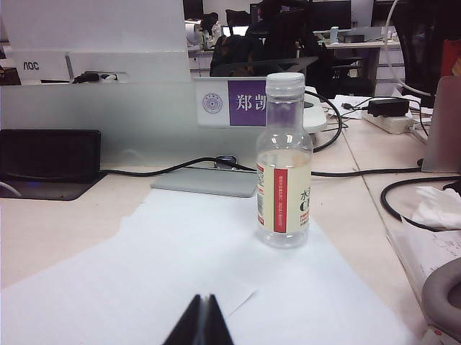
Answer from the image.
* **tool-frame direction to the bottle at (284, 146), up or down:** down
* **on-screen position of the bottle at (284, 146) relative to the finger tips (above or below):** above
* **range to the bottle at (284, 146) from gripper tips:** 0.271 m
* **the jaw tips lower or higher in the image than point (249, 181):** lower
